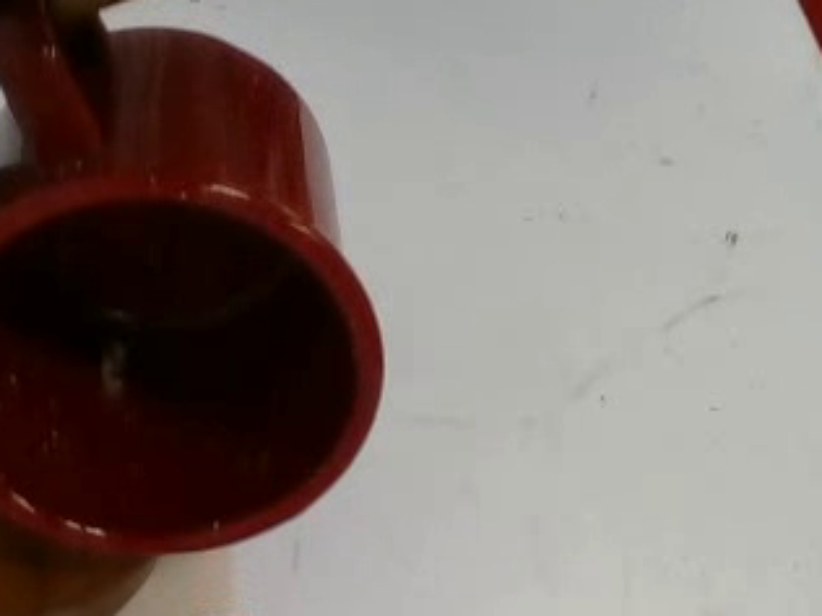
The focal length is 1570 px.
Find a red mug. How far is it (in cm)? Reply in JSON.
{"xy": [149, 357], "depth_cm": 41.1}
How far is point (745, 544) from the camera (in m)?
0.449
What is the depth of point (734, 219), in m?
0.575
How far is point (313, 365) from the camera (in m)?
0.374
